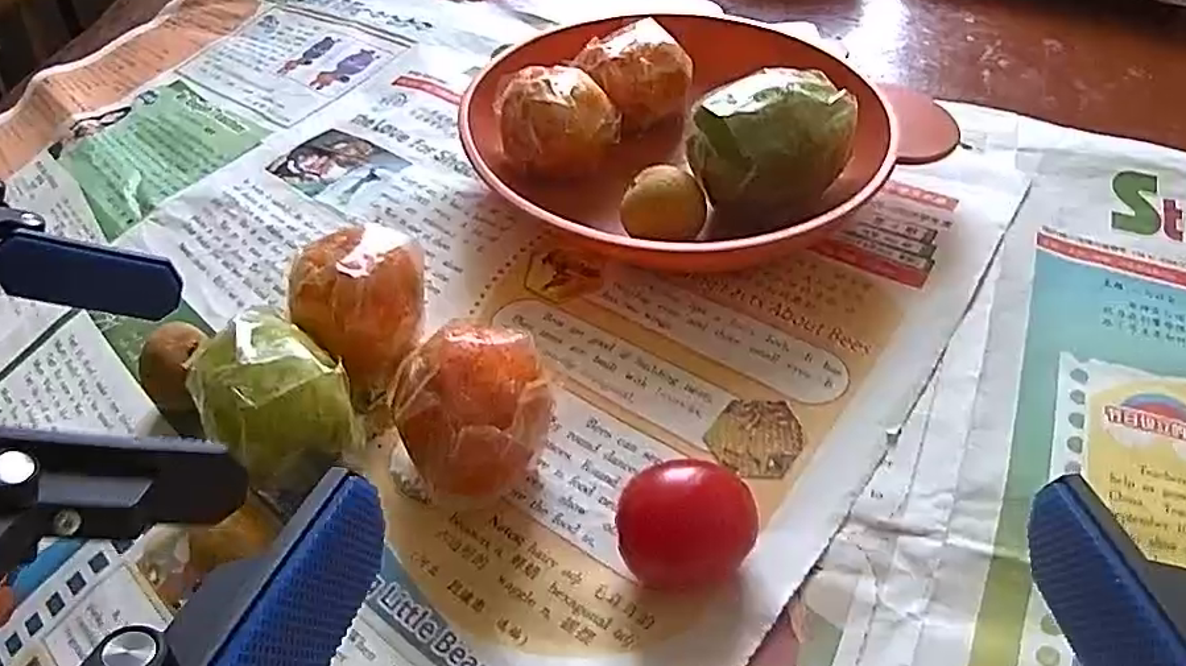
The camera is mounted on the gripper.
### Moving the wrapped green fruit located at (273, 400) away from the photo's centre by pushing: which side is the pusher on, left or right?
right

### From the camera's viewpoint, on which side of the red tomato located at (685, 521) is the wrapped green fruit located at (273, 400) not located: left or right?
right

